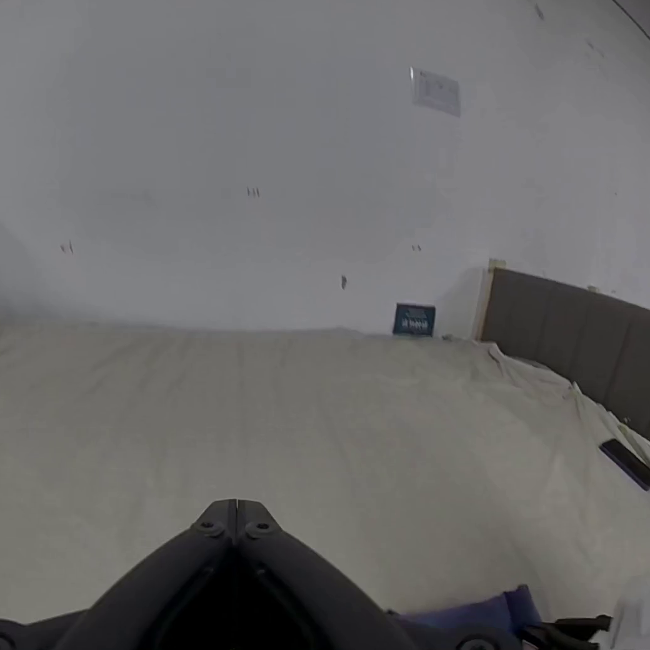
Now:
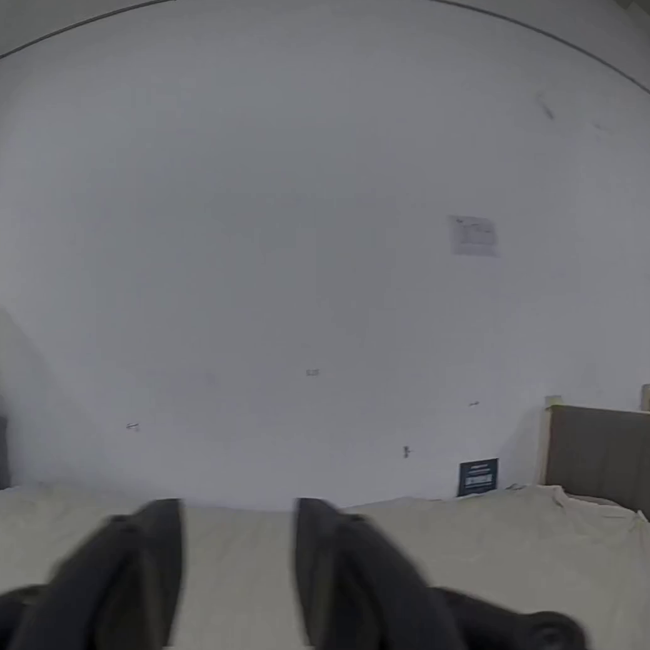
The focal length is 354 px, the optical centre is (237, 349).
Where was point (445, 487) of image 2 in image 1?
[382, 322]
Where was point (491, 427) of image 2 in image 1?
[431, 274]
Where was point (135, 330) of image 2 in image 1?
[71, 148]
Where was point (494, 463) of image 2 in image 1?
[431, 311]
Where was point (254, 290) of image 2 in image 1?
[198, 107]
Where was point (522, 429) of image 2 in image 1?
[462, 284]
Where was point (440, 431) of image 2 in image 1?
[379, 267]
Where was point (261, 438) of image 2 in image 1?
[197, 255]
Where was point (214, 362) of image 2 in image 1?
[151, 177]
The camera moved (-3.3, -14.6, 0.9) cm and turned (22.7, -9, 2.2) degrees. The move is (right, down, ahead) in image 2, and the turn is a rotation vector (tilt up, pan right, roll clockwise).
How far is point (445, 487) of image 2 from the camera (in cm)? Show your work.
Same point in image 1: (382, 322)
Lens distortion: too large to triangulate
Estimated depth ≈ 107.9 cm
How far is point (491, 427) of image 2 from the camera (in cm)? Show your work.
Same point in image 1: (431, 274)
Lens distortion: too large to triangulate
Estimated depth ≈ 107.3 cm
